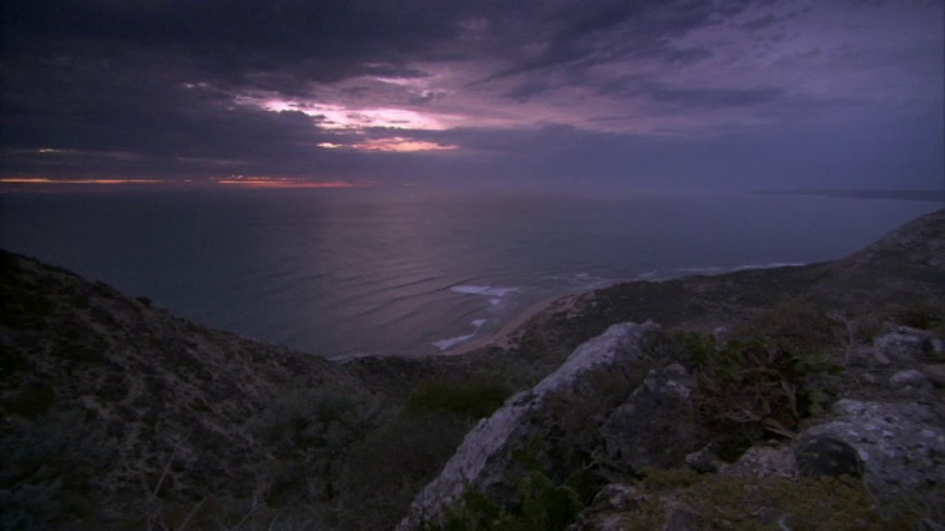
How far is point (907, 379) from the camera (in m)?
3.848
